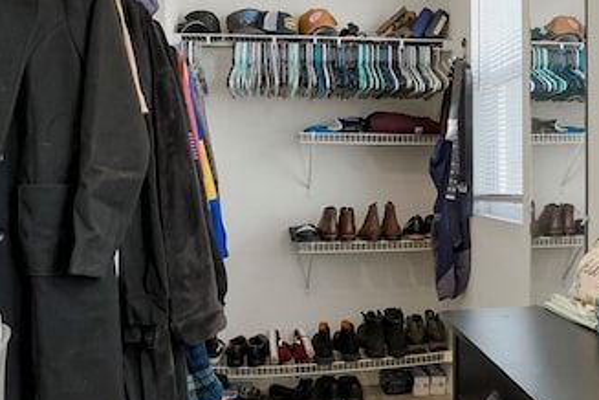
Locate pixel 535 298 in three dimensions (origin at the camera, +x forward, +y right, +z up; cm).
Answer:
(197, 89, -36)

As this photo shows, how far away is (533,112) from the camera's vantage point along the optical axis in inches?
76.1

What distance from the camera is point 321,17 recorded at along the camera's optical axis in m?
2.89

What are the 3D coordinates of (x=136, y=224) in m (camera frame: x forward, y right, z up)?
(1.35, -0.38, -0.05)

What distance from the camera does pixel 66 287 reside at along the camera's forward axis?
1.13 metres

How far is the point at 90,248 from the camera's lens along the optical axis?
109cm

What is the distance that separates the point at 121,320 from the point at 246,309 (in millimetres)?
1930

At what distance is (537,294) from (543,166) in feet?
1.58

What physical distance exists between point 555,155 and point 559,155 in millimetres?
27

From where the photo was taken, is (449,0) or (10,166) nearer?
(10,166)

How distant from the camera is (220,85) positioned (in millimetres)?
3146

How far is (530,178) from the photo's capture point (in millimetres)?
1991

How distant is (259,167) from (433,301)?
1.31 meters

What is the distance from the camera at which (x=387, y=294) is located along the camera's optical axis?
3.26m

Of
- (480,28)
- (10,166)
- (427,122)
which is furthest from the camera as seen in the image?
(427,122)

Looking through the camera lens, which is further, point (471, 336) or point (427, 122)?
point (427, 122)

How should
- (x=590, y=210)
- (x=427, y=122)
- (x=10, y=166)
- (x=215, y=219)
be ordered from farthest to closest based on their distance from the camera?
(x=427, y=122)
(x=215, y=219)
(x=590, y=210)
(x=10, y=166)

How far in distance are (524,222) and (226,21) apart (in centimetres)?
196

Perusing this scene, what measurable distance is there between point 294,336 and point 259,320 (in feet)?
0.72

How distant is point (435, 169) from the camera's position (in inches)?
110

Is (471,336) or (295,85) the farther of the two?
(295,85)

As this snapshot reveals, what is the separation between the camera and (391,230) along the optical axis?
3.02 metres

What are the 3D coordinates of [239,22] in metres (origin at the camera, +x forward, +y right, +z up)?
(2.90, -0.31, 0.94)
